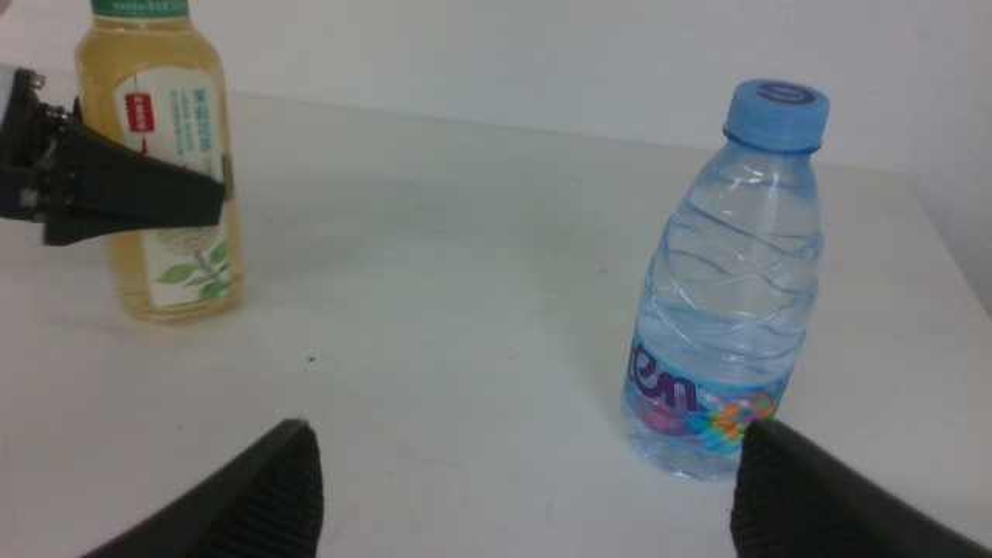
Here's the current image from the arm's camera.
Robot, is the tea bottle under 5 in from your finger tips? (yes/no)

No.

